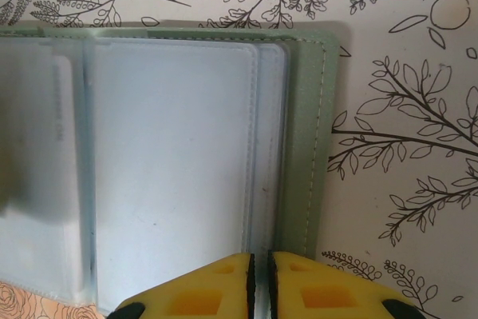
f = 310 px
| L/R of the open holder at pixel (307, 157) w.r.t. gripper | right |
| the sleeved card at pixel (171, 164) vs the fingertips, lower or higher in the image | higher |
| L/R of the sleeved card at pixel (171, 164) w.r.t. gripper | left |
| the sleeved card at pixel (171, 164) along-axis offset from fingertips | 0.6 inches |
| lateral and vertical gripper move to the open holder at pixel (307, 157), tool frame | 0.5 inches to the right and 1.2 inches up |
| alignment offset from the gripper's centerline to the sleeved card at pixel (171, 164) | 1.1 inches to the left and 1.0 inches up |
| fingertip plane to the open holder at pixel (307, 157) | 0.4 inches |
